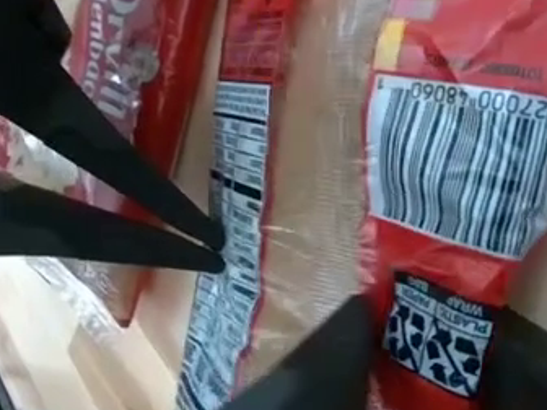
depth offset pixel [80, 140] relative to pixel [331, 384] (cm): 5.8
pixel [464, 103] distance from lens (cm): 8.1
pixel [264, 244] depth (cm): 13.3
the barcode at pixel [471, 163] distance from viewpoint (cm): 8.0
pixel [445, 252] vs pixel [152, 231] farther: pixel [152, 231]
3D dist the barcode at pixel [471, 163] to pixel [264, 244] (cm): 6.5
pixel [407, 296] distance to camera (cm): 8.6
